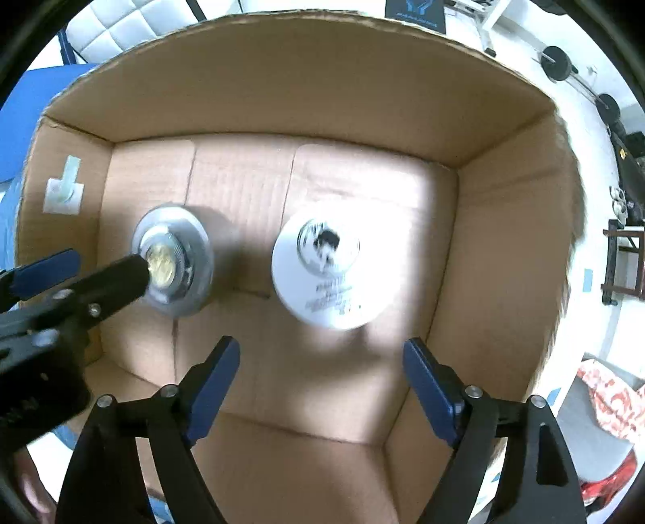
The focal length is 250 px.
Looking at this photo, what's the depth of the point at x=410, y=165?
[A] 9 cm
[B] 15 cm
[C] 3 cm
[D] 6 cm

[B] 15 cm

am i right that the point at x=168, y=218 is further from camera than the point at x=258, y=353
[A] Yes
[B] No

[B] No

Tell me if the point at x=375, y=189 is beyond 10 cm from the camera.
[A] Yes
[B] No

[A] Yes

